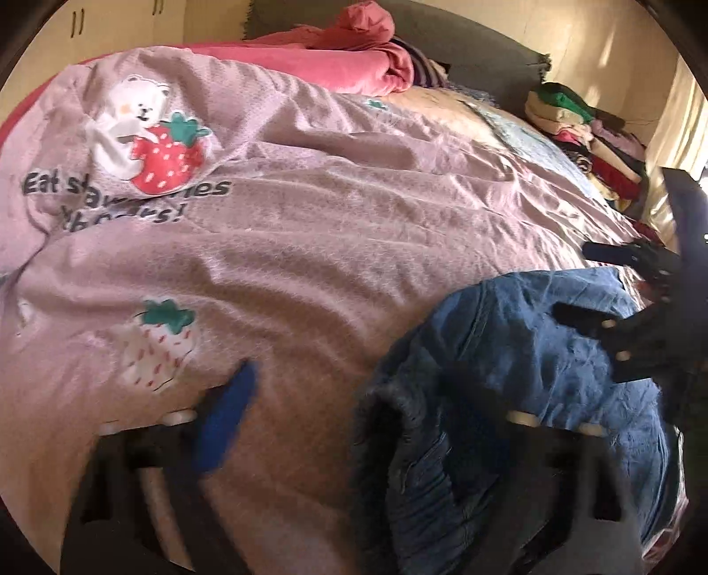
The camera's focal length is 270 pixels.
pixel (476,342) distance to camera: 14.0 centimetres
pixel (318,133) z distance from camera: 26.3 centimetres
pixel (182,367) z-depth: 11.8 centimetres
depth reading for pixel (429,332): 13.9 centimetres
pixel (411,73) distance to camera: 69.9 centimetres
